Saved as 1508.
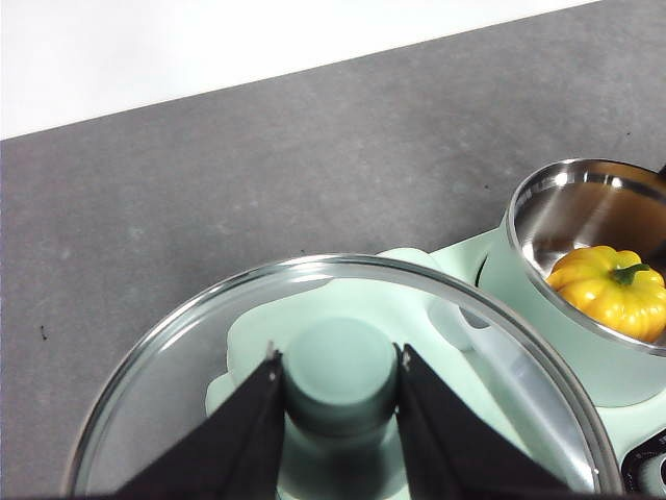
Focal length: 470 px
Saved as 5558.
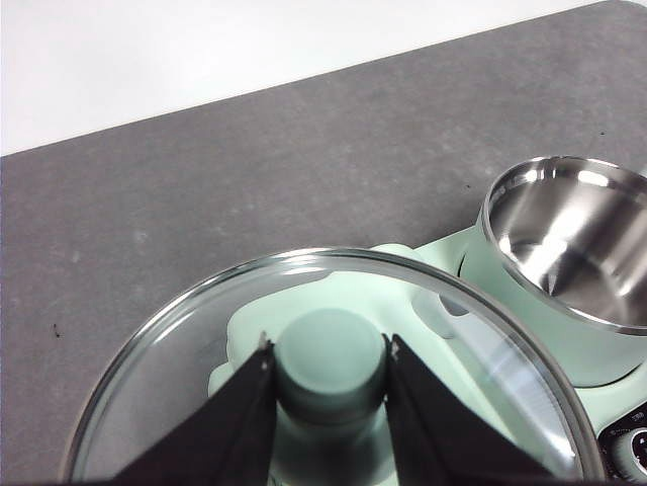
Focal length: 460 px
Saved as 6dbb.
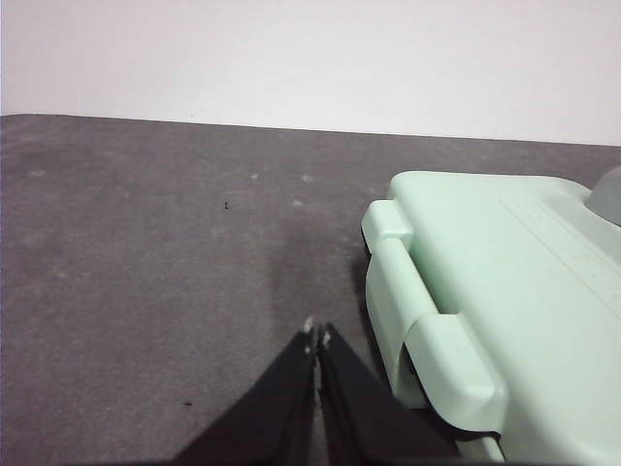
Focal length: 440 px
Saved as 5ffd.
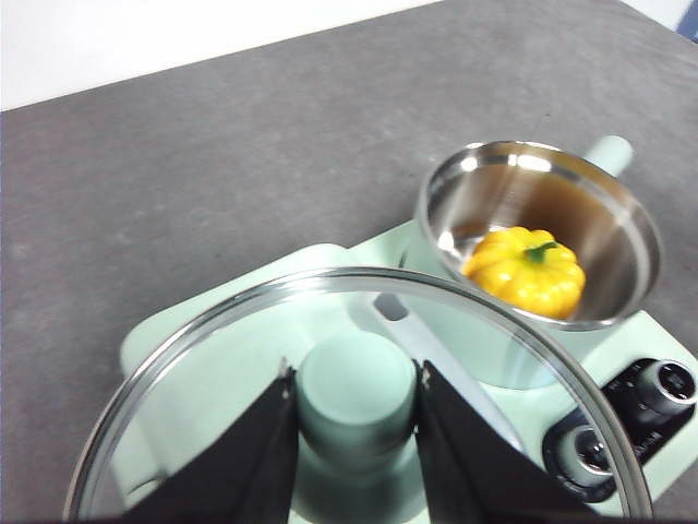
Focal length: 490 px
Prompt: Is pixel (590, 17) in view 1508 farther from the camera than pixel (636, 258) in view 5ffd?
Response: Yes

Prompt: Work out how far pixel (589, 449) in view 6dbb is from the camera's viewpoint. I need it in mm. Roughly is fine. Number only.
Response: 149

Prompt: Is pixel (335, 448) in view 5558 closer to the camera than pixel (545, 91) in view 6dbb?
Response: Yes

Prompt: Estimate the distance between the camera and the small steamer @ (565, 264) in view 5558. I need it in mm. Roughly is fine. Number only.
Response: 394

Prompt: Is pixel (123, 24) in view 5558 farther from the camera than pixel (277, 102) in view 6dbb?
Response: No

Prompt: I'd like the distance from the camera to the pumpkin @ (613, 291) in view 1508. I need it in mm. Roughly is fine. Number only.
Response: 322

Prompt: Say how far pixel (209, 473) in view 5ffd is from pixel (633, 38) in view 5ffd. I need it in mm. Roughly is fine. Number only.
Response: 917

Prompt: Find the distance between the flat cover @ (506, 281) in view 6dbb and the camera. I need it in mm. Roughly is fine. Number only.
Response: 227

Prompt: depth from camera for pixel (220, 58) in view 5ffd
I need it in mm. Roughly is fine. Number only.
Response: 630

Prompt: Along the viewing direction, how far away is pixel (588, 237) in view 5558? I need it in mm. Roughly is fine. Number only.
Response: 385

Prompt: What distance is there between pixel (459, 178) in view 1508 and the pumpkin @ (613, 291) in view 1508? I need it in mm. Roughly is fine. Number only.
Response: 245

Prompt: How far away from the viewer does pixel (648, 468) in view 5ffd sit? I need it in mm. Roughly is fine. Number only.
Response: 317

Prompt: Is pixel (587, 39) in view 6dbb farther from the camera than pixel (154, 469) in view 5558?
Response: Yes

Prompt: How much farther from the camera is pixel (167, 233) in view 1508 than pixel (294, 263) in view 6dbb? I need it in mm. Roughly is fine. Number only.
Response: 89

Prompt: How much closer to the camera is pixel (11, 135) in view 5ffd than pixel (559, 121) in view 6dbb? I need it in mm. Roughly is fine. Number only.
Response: 249

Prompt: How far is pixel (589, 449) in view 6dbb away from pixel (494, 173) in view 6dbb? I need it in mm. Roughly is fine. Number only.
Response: 512

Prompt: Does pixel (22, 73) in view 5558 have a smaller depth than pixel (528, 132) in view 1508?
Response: Yes

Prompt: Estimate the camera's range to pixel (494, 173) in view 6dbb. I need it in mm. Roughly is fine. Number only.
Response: 611

